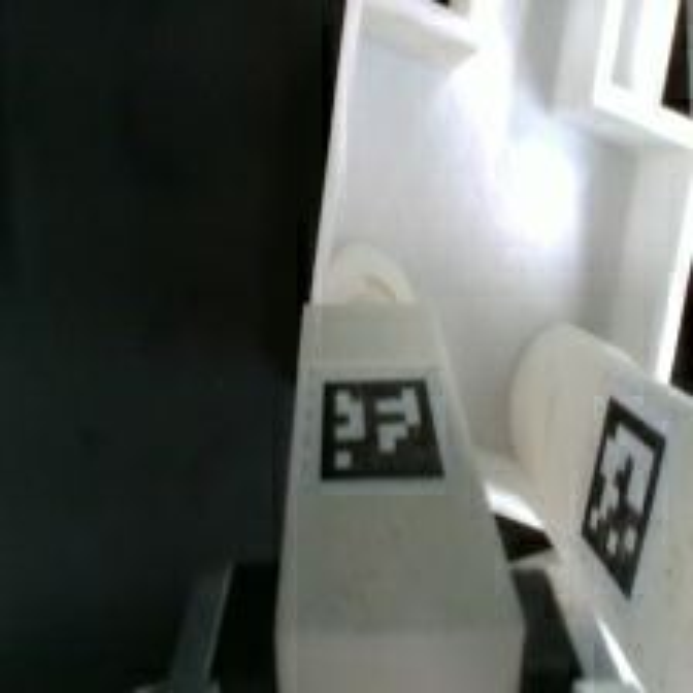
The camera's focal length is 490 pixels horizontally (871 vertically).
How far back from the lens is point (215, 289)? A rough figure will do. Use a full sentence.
Seen from the camera, point (215, 289) lies at a depth of 6 in.
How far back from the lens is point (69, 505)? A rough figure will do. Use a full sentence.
Seen from the camera, point (69, 505) lies at a depth of 6 in.
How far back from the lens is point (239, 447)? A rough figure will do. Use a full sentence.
Seen from the camera, point (239, 447) lies at a depth of 6 in.
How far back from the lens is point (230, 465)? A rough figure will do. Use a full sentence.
Seen from the camera, point (230, 465) lies at a depth of 6 in.
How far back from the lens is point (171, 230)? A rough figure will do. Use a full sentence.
Seen from the camera, point (171, 230) lies at a depth of 6 in.
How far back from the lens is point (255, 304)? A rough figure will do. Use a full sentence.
Seen from the camera, point (255, 304) lies at a depth of 6 in.
